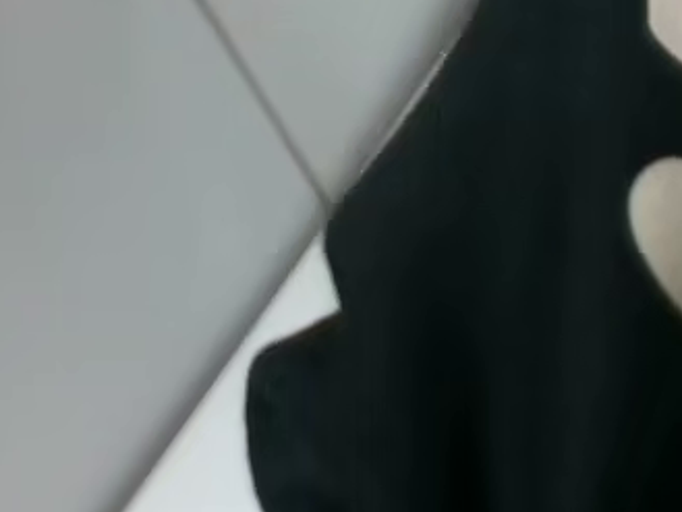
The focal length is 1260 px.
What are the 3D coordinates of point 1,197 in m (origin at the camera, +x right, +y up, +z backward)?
(-0.160, 0.028, -0.607)

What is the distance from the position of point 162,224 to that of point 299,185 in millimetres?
113

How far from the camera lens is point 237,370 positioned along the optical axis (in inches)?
28.52

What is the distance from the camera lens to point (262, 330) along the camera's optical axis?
75.3 cm

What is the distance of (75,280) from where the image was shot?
654mm

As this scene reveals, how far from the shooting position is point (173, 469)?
2.270ft

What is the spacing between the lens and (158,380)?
711 millimetres

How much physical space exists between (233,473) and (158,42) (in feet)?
0.75

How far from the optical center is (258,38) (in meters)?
0.73

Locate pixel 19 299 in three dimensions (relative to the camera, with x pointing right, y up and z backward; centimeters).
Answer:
(-15.6, -2.1, -62.8)

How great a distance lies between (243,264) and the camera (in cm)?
75.2

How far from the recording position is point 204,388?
0.73 m

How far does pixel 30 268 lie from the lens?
0.63 metres

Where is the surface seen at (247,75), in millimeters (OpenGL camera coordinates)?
(-54, 104, -730)

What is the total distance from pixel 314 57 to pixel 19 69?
22.1 centimetres
